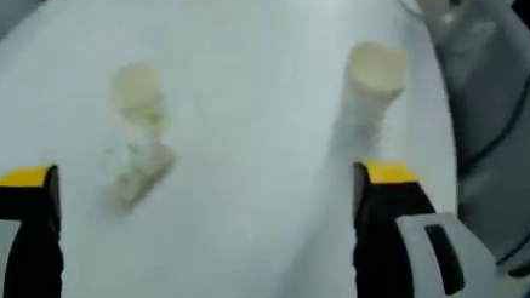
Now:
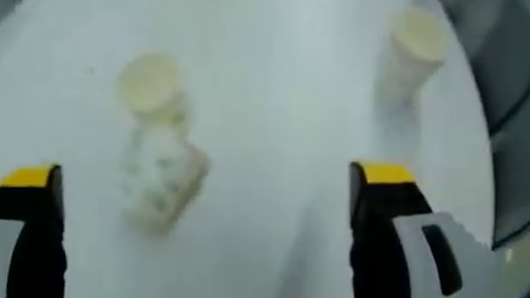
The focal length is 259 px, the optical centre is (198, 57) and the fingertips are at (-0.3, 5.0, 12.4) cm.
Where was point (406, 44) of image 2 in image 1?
[360, 75]
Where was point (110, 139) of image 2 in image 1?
[102, 134]
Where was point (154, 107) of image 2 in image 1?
[134, 106]
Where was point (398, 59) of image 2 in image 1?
[352, 90]
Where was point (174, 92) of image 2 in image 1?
[151, 96]
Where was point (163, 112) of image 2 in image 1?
[140, 111]
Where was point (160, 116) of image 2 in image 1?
[139, 115]
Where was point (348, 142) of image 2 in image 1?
[313, 160]
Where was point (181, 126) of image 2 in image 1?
[156, 127]
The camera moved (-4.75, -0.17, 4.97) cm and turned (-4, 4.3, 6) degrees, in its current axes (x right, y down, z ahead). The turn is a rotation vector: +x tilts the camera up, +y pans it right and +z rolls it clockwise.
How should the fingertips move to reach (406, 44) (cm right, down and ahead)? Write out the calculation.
In image 1: (360, 75)
Lens distortion: too large to triangulate
Depth ~ 18.0 cm
Right of the camera ~ 19.1 cm
Down from the camera ~ -1.2 cm
From the fingertips = (right, down, depth) - fingertips = (19.1, -1.2, 18.0) - (-0.3, 5.0, 12.4) = (19.4, -6.2, 5.6) cm
Would the fingertips close on that exact spot? no
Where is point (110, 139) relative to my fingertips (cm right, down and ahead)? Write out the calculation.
In image 1: (102, 134)
Lens distortion: too large to triangulate
Depth ~ 30.6 cm
Right of the camera ~ -11.2 cm
Down from the camera ~ 10.6 cm
From the fingertips = (right, down, depth) - fingertips = (-11.2, 10.6, 30.6) - (-0.3, 5.0, 12.4) = (-10.9, 5.6, 18.2) cm
Would the fingertips close on that exact spot? no
